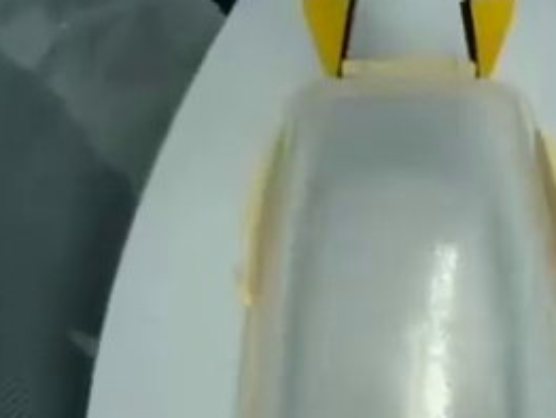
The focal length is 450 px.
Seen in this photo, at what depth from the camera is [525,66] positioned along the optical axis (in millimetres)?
300

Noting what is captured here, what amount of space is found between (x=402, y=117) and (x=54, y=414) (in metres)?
0.257

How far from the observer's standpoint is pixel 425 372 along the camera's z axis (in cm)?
15.8

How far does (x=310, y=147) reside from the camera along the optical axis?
24.0 cm

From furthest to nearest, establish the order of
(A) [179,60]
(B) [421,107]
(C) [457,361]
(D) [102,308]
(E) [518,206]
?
(A) [179,60], (D) [102,308], (B) [421,107], (E) [518,206], (C) [457,361]

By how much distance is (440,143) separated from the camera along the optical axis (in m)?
0.220

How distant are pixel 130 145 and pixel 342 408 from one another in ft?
0.852

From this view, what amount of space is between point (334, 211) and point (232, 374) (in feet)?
0.314

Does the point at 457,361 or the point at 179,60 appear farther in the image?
the point at 179,60

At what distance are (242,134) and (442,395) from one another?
0.724ft

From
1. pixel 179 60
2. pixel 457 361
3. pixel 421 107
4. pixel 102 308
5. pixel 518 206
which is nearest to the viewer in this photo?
pixel 457 361

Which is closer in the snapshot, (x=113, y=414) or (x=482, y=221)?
(x=482, y=221)

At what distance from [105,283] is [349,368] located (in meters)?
0.192

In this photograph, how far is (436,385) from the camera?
15.3 cm

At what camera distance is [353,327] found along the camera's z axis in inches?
7.00

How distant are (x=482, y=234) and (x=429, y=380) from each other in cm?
7.2

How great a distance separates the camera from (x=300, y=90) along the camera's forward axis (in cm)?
32.8

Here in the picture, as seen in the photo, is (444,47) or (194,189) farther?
(444,47)

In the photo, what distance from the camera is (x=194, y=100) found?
0.352m

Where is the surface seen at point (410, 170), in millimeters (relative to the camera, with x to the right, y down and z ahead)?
(64, -20, 215)

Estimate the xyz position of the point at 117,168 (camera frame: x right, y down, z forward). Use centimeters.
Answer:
(-12.2, -3.3, 32.3)

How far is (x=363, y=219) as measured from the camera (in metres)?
0.206

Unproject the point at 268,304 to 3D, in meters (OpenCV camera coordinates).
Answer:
(-0.005, 0.042, 0.197)
